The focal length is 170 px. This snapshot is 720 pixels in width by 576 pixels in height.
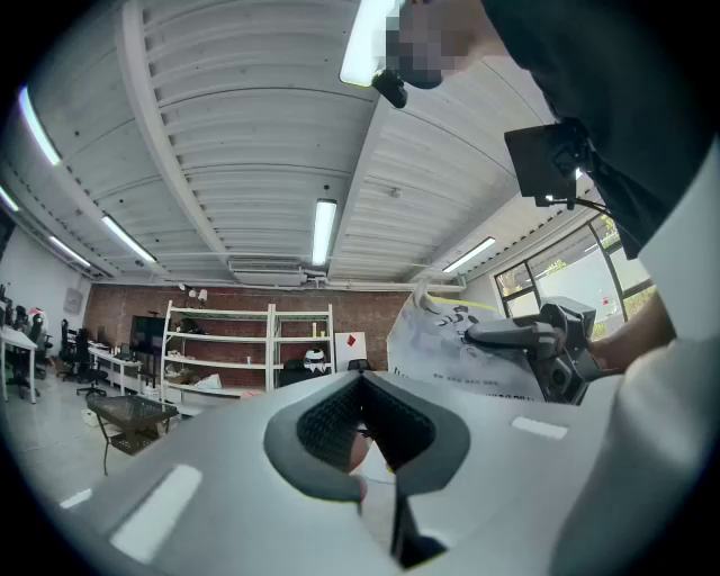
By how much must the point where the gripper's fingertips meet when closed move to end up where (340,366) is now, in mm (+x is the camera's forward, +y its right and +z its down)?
(2448, -331, 1195)

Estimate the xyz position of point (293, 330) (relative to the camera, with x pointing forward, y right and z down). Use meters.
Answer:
(3.114, -1.304, 0.821)

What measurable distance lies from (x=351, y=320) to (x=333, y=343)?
917 mm

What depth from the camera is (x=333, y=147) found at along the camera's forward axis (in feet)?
4.221

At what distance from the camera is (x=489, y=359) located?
157 millimetres

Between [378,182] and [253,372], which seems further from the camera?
[253,372]

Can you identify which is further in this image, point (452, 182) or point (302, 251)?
point (302, 251)

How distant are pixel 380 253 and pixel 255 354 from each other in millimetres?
2994

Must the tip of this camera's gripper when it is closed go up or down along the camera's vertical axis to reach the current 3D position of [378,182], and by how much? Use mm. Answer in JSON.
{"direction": "up", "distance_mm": 1212}

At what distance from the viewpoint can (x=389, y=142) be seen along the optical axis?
1273mm

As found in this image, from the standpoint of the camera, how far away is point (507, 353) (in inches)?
5.98

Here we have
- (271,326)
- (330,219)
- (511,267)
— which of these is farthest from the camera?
(511,267)

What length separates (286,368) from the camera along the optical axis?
2.126 m

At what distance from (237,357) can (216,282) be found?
1.567m

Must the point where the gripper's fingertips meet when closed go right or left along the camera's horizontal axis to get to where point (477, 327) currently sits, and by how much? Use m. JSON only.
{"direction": "right", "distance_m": 0.133}

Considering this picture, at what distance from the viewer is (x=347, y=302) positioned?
3.658m

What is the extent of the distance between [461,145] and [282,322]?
374.5 centimetres

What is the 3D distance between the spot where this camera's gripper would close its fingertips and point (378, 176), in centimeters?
196.2

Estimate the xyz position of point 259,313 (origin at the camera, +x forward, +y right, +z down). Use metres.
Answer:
(2.500, -1.632, 0.413)

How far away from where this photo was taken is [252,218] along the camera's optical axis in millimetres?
1956

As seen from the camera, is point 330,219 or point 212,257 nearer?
point 330,219

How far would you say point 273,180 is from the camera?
151.2cm

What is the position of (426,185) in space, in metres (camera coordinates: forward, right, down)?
(1.739, 0.770, -1.197)

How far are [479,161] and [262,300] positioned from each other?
4.068m

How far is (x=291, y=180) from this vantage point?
1.550 meters

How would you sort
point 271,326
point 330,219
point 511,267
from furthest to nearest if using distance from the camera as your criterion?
point 511,267
point 271,326
point 330,219

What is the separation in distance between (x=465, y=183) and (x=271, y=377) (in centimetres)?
370.2
